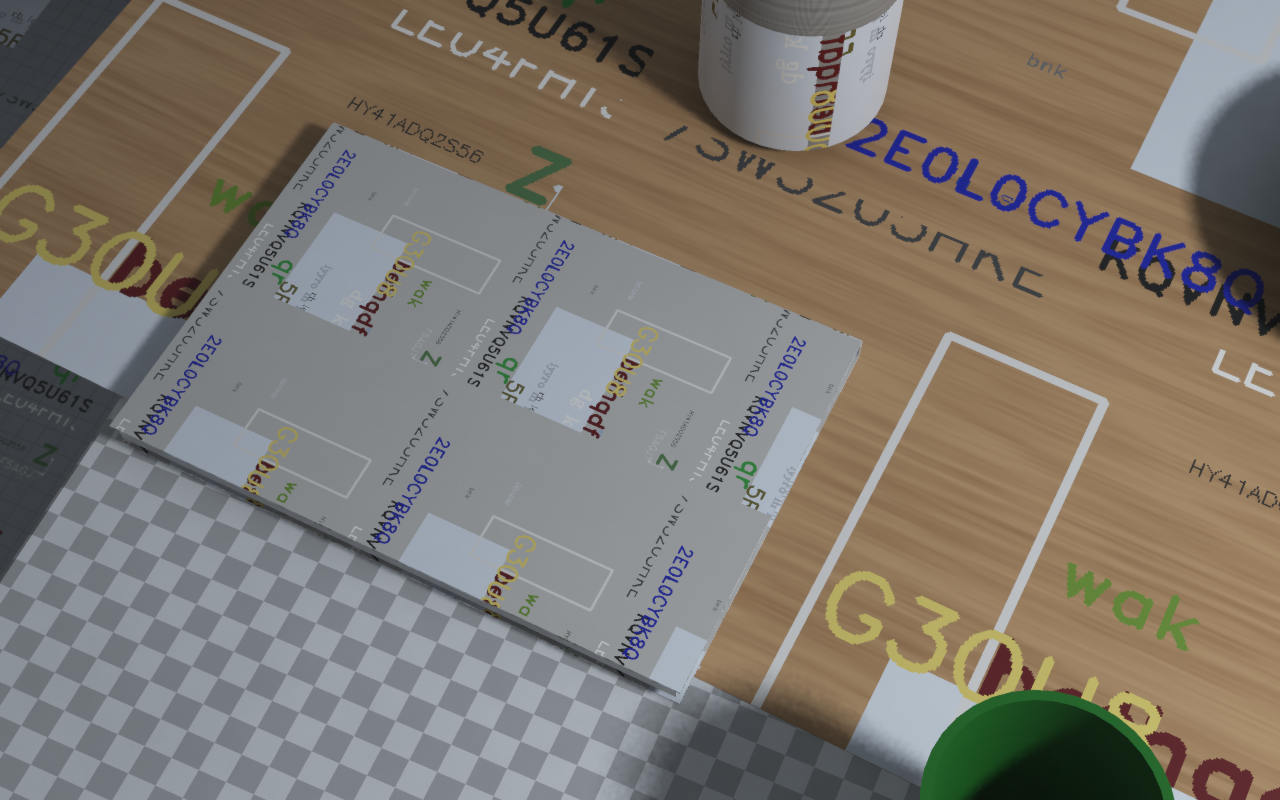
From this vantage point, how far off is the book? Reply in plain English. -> 65.4 cm or so.
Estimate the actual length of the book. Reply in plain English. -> close to 21.7 cm
